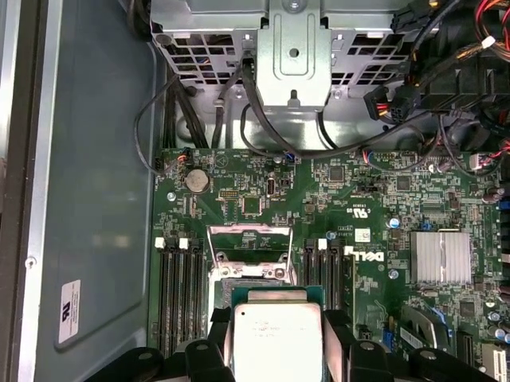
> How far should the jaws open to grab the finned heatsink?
It's about 4.6 cm across.
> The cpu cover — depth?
27.6 cm, roughly.
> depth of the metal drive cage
Close to 20.3 cm.
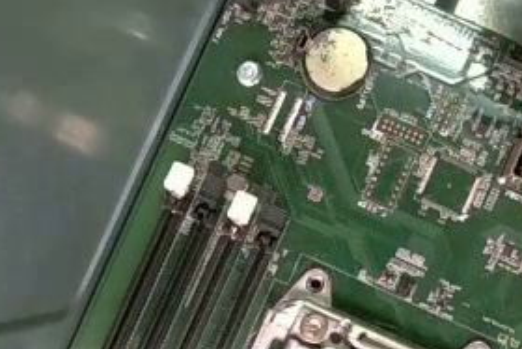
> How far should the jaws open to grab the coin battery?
It's about 2.1 cm across.
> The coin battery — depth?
22.9 cm, roughly.
